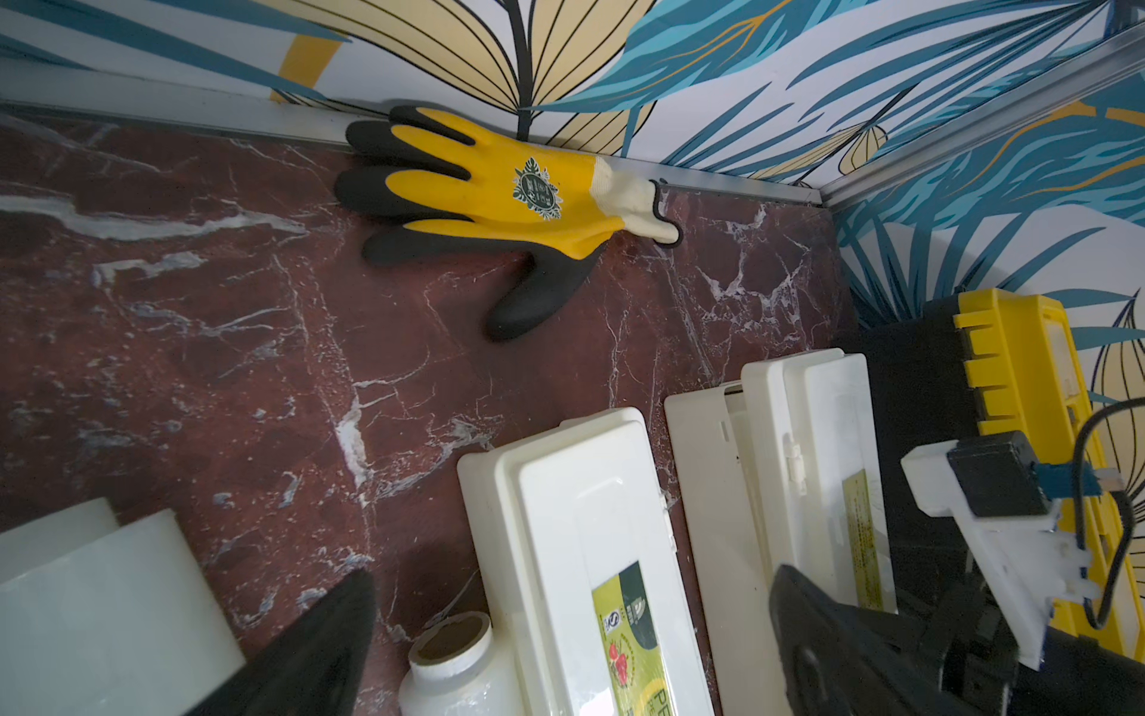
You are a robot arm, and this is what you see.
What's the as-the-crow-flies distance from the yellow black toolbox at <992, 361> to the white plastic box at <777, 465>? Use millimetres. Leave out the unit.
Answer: 298
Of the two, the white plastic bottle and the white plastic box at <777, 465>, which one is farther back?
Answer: white plastic box
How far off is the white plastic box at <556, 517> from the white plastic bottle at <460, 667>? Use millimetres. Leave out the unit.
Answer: 83
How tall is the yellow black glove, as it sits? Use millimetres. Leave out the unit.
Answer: 41
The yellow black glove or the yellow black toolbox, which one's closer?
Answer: yellow black glove
